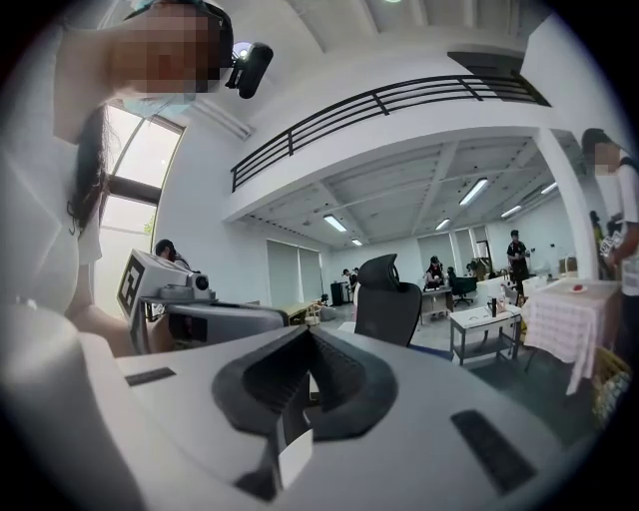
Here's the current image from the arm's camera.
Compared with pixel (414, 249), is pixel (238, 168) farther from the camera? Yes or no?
no

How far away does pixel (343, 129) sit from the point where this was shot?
1.69 m

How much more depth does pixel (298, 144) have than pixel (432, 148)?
0.52 m

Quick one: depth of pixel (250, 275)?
2.85 m

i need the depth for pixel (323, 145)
1.64 m

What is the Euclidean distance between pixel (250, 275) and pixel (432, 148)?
3.71 m

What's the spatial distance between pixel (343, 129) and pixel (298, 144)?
0.73 m

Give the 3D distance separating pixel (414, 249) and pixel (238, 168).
5.07 m

